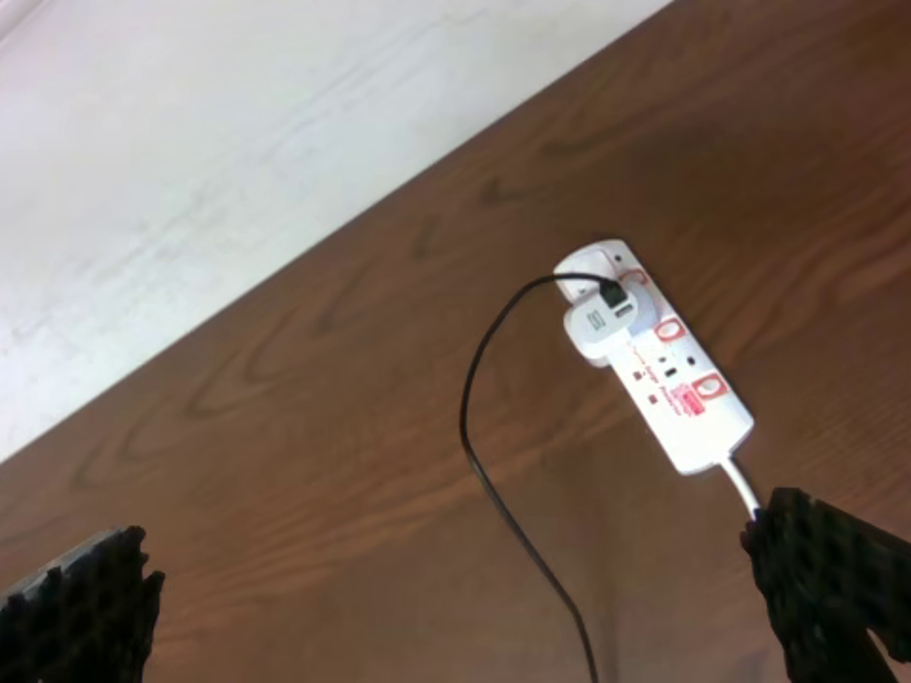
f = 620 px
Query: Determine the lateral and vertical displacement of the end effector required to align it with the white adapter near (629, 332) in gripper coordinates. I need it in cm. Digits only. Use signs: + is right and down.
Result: (+15.2, +12.0)
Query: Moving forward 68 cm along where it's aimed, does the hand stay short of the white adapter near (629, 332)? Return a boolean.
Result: False
